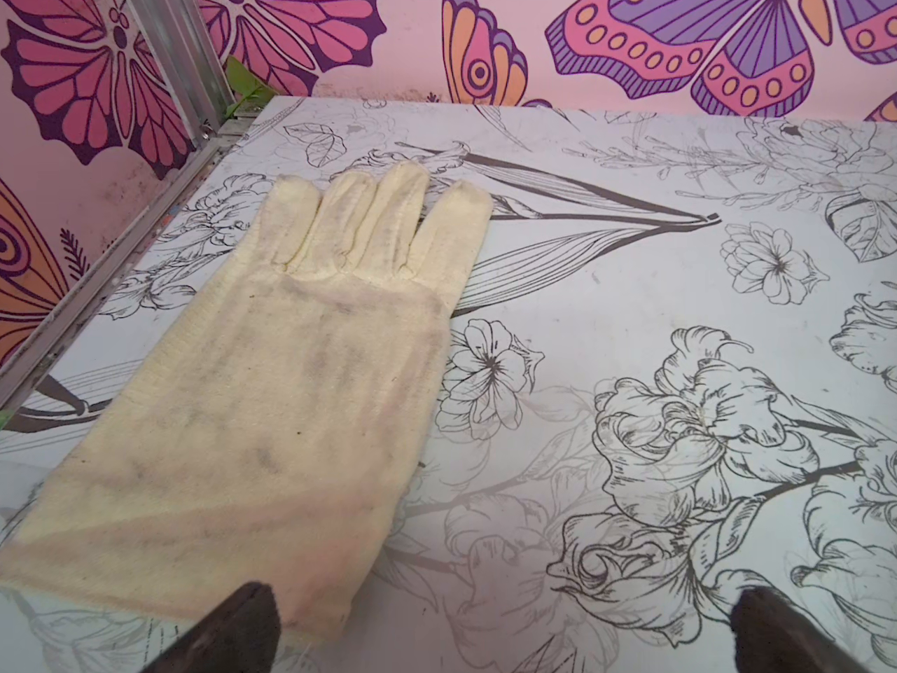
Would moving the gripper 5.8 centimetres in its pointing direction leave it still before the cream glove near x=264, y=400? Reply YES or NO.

YES.

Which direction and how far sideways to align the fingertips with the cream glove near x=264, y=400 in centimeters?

left: 10.3

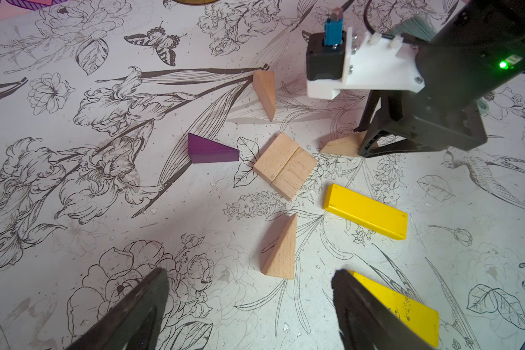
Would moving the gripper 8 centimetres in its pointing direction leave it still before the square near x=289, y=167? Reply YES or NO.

YES.

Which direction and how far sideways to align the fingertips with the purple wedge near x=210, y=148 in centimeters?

left: 4.7

